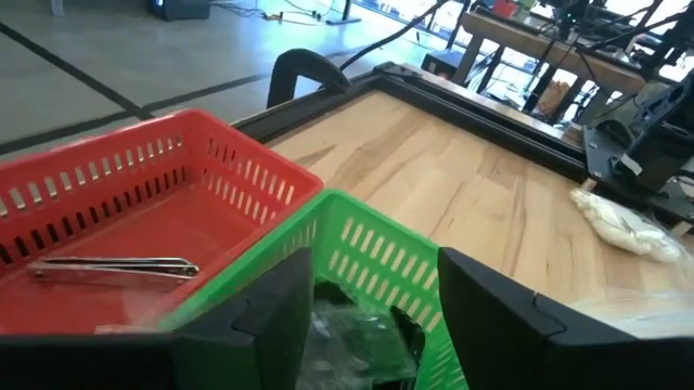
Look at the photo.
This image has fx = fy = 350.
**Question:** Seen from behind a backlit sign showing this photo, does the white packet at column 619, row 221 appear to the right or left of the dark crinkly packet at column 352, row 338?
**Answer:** Left

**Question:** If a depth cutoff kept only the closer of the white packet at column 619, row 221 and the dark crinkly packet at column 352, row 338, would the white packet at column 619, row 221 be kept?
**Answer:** No

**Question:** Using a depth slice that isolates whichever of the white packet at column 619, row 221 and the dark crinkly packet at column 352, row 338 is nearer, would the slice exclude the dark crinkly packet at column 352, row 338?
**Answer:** No

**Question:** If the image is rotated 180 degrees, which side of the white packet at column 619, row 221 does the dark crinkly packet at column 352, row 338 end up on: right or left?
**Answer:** Right

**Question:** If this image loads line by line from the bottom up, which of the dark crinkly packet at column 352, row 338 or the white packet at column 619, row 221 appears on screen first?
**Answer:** The dark crinkly packet

